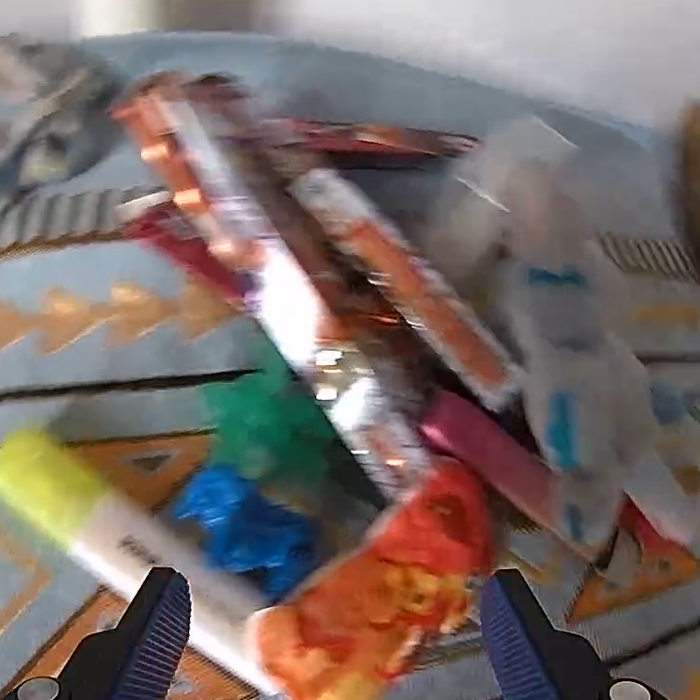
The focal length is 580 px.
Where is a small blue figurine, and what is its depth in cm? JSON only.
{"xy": [255, 535], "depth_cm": 16.6}
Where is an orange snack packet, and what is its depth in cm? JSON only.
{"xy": [360, 620], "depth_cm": 14.3}
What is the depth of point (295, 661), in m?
0.135
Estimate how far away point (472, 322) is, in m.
0.186
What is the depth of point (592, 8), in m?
0.268
